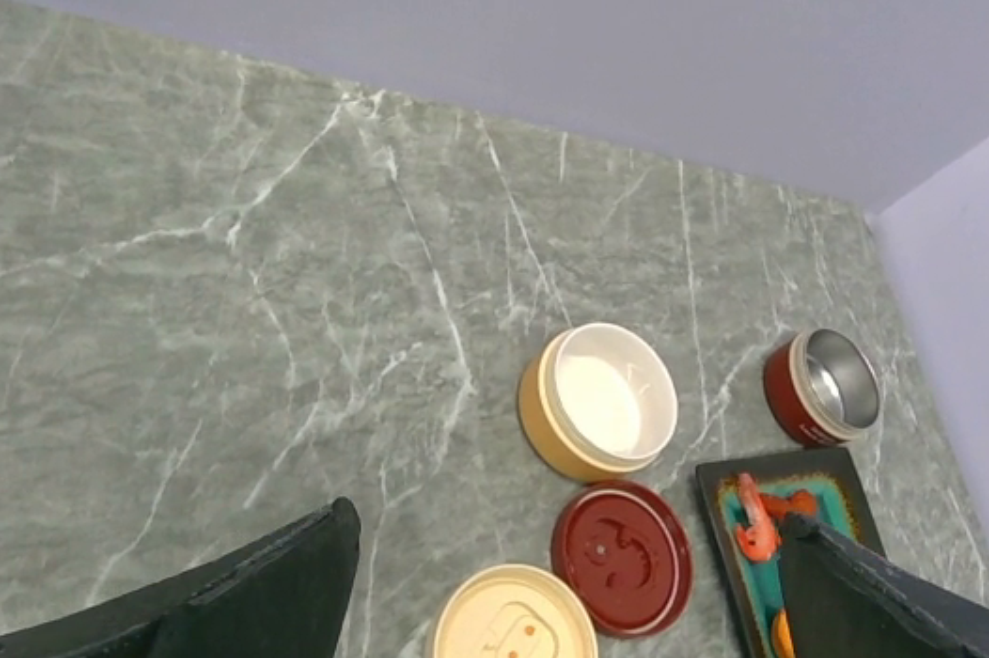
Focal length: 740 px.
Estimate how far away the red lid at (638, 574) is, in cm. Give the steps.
Actual size ≈ 11.8 cm
Opposite edges: (579, 496), (673, 621)
Size in the image = √((673 - 579)² + (621 - 496)²) = 156 px
Depth = focal length × actual size / size in the image = 740 × 11.8 / 156 = 56.0 cm
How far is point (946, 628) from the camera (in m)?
0.09
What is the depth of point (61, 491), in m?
0.38
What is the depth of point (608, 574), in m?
0.54
